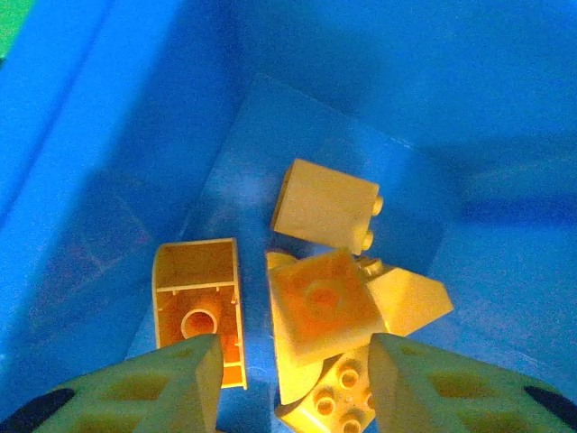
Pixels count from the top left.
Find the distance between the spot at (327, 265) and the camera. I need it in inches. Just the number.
4.9
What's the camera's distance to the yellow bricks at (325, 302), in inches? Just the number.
4.7
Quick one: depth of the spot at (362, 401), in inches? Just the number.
6.3
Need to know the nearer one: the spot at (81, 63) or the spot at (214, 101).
spot at (81, 63)
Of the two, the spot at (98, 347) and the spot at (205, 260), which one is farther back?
spot at (205, 260)
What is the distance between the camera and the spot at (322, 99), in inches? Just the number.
6.8
